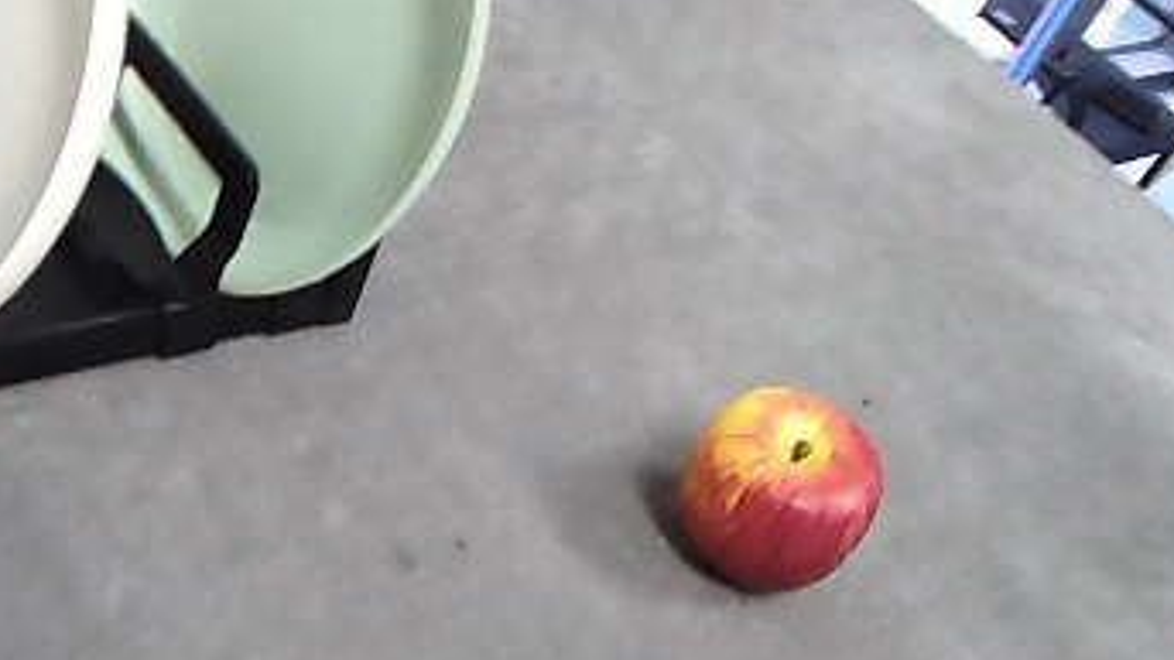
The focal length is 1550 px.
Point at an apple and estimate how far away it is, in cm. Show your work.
Location: (782, 483)
Opposite edges: (707, 559), (850, 417)
Size in the image = √((850 − 707)² + (559 − 417)²) = 202 px
True size ≈ 7.5 cm
Depth = focal length × true size ÷ size in the image = 1550 × 7.5 ÷ 202 = 57.5 cm
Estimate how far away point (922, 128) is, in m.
0.931
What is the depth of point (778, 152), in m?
0.851
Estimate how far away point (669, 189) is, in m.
0.788
